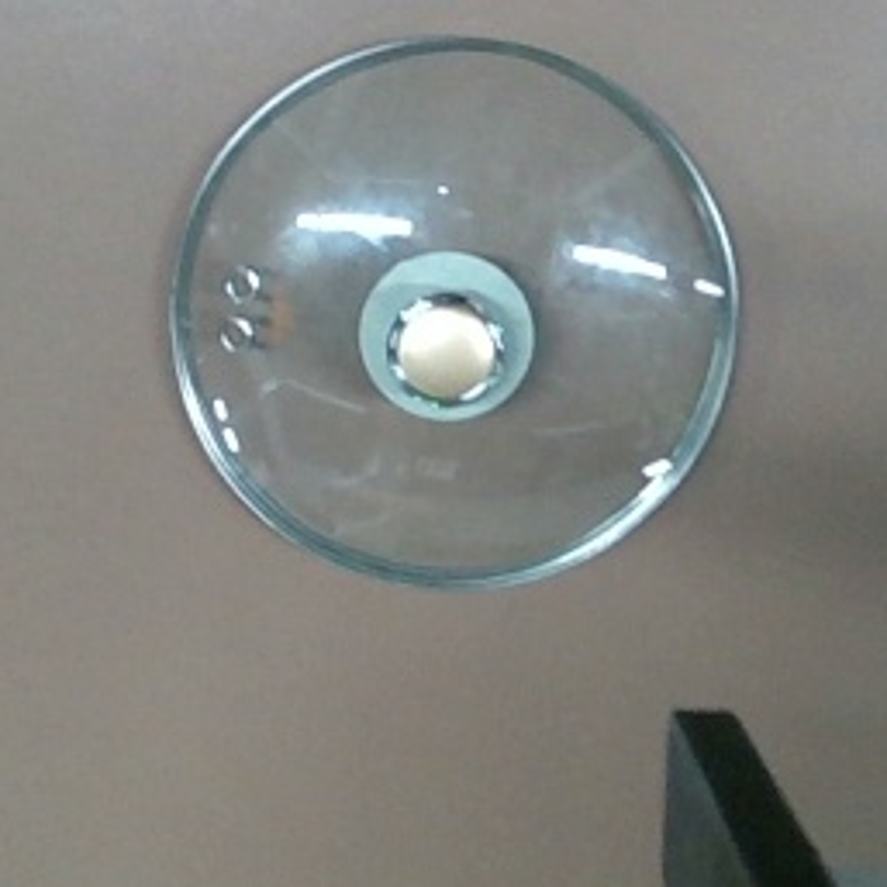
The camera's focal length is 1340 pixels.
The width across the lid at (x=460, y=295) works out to 24.1 cm.
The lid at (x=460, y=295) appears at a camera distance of 52.8 cm.
